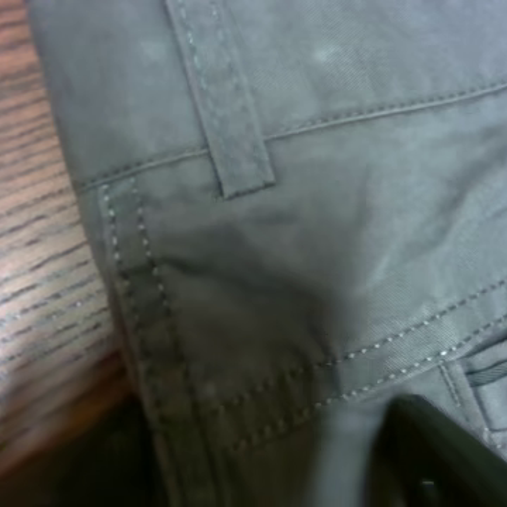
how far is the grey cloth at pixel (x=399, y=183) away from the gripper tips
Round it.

Around 6cm

